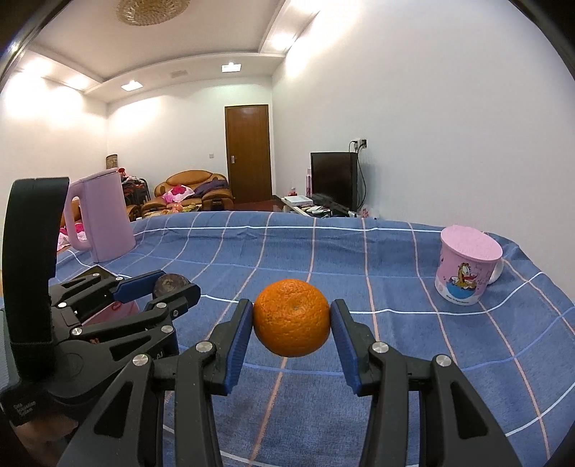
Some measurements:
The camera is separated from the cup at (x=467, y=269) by 0.21 m.
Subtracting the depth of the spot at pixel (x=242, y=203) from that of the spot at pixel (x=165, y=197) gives -1.28 m.
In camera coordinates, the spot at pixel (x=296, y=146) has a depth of 2.93 m.
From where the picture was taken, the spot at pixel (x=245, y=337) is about 0.10 m away.
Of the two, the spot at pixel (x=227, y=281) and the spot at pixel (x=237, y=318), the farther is the spot at pixel (x=227, y=281).
